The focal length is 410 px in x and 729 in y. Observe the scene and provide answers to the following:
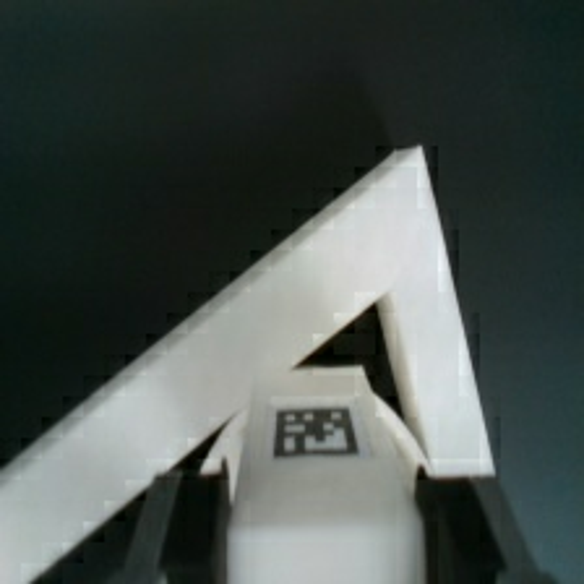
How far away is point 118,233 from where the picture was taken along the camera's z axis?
0.16 meters

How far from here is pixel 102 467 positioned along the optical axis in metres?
0.14

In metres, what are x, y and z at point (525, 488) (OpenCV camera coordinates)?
(0.099, 0.049, 0.179)

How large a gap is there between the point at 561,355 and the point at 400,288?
87 millimetres

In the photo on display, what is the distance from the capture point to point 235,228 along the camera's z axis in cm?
16.2

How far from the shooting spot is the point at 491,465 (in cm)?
14.5

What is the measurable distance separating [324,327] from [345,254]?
0.61 inches

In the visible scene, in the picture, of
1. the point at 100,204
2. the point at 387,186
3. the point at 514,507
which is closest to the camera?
the point at 387,186

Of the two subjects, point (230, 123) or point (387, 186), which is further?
point (230, 123)

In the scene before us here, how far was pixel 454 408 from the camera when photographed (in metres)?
0.14

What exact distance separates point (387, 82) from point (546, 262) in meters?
0.08

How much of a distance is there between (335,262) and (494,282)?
0.252 ft

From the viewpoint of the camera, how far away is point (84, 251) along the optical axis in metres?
0.16

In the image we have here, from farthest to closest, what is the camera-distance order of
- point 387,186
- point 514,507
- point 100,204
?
point 514,507 → point 100,204 → point 387,186

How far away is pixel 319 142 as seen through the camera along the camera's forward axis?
0.529 ft

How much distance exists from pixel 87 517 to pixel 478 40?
17.3 centimetres

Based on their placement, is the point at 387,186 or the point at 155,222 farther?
the point at 155,222

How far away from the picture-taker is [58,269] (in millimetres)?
158

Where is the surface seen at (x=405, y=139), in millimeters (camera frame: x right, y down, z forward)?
(43, -33, 164)

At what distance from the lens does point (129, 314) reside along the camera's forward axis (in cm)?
16.1

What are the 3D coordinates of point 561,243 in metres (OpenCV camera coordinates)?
(0.110, -0.010, 0.171)

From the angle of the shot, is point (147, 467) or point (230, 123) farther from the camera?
point (230, 123)
